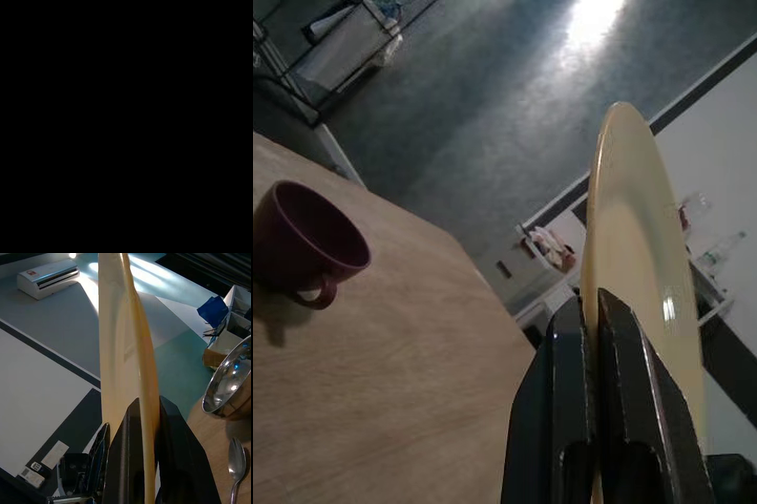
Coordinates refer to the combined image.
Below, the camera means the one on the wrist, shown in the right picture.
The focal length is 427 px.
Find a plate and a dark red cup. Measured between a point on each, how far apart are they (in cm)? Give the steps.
Plate: pixel (635, 273), depth: about 19.5 cm
Dark red cup: pixel (302, 244), depth: about 31.9 cm
Difference across the image: about 22.7 cm
Depth difference = 31.9 - 19.5 = 12.4 cm
Straight-line distance = sqrt(difference across the image^2 + depth difference^2) = sqrt(22.7^2 + 12.4^2) = 25.9 cm
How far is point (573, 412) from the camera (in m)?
0.069
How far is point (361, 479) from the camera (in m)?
0.301
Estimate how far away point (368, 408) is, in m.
0.358
